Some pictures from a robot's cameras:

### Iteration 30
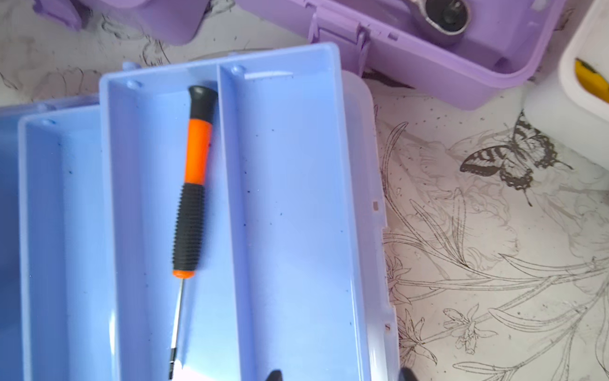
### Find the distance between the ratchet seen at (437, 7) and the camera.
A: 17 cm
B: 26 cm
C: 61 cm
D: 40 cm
B

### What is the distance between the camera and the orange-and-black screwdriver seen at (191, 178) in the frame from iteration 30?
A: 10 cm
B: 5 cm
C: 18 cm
C

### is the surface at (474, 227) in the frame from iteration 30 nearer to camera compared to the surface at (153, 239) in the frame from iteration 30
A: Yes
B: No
B


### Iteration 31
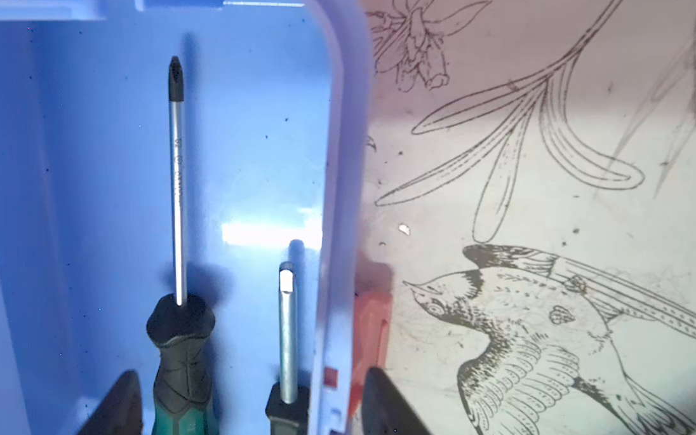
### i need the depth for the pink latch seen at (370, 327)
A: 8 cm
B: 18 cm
B


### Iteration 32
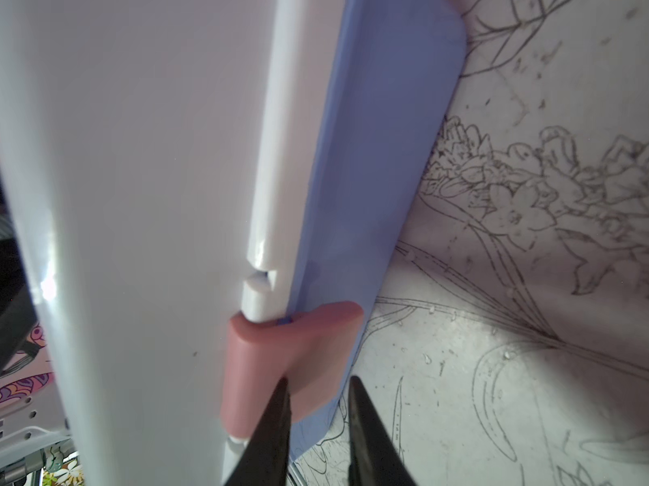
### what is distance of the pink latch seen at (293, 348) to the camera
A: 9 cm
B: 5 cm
A


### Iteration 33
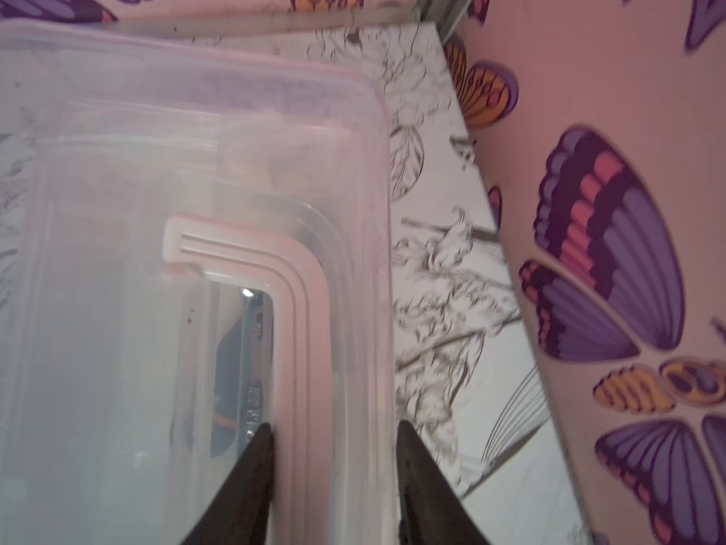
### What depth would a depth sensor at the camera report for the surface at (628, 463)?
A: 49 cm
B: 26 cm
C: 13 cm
B


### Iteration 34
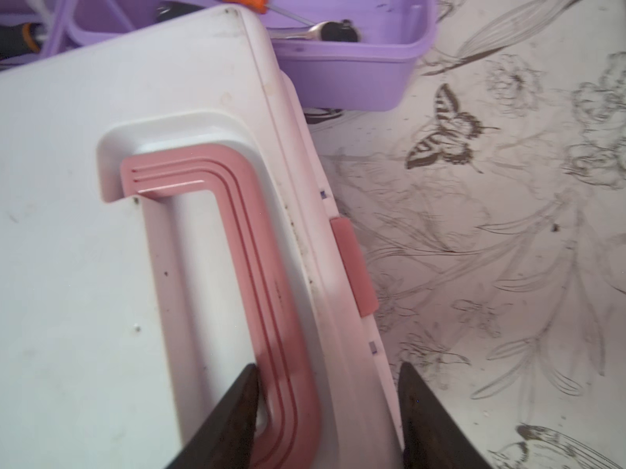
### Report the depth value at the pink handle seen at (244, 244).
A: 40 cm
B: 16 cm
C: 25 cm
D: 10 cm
D

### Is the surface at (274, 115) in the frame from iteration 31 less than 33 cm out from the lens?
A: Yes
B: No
A

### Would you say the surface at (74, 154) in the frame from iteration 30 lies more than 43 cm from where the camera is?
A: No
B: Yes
A

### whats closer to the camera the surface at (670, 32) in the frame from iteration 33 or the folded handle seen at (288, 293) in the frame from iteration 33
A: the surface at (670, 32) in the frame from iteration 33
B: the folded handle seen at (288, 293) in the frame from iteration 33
B

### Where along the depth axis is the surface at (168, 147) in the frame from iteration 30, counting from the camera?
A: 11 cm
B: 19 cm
B

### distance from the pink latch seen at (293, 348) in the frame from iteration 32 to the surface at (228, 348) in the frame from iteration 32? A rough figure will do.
2 cm.

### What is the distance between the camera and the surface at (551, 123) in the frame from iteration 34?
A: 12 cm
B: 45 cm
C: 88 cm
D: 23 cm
D

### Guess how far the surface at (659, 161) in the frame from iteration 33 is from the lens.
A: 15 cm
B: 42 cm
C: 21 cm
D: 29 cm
C

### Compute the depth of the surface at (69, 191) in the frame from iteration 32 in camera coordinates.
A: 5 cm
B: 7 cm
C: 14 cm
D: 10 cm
A

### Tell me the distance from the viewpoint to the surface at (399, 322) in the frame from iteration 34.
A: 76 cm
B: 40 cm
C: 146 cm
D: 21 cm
D

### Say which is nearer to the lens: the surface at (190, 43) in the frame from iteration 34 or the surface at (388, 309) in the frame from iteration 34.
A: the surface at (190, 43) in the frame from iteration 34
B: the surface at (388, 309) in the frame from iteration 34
A

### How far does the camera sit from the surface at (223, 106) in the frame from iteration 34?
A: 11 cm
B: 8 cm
A

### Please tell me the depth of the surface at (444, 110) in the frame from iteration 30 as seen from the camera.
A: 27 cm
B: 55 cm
A

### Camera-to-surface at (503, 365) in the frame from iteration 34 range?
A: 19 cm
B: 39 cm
A

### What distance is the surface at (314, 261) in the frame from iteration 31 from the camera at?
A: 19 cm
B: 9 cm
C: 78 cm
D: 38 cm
A

